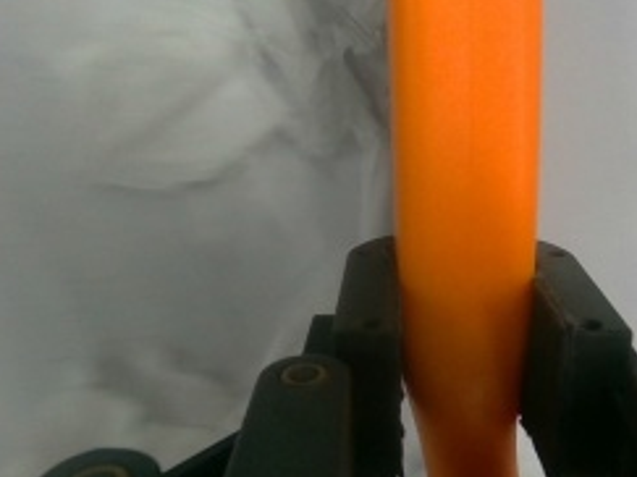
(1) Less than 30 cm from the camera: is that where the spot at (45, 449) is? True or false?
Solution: True
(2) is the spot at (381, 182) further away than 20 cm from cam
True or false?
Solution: False
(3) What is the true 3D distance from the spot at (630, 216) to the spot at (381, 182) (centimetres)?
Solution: 7.3 cm
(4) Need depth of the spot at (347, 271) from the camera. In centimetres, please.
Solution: 9.6 cm
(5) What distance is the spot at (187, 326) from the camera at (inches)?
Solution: 6.1 in
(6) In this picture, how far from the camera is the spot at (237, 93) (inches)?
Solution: 5.7 in
